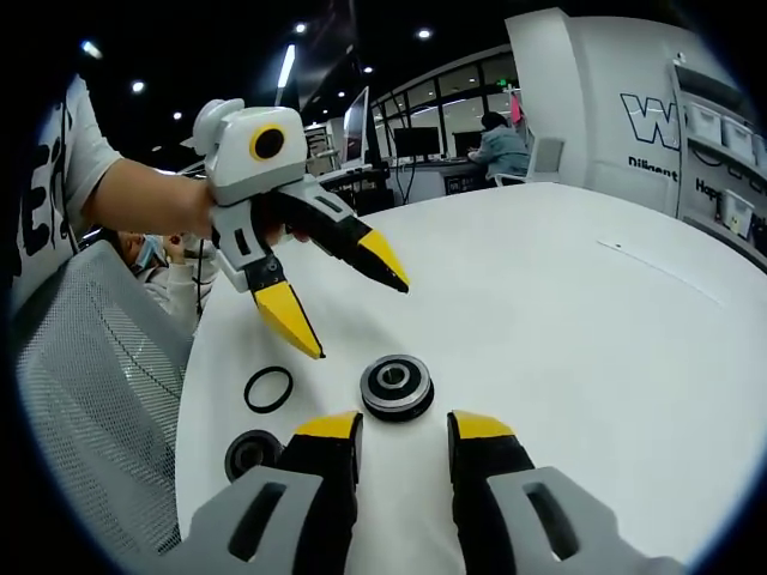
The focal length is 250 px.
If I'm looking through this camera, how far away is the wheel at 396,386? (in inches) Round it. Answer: Roughly 5 inches.
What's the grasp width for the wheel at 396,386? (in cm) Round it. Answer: Best guess: 4 centimeters.
